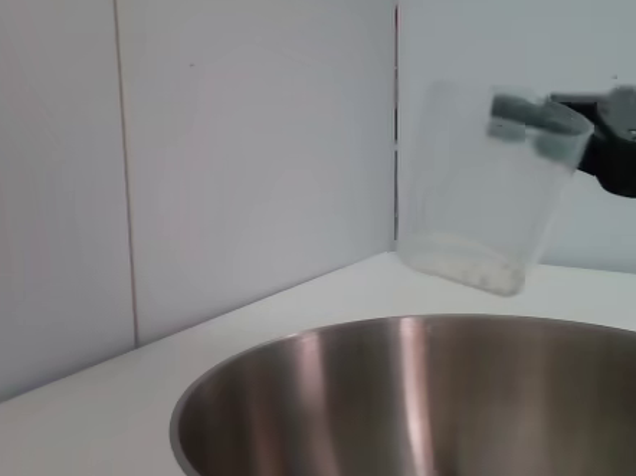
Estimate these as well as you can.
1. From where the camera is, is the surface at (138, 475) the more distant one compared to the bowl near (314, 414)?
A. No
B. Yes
B
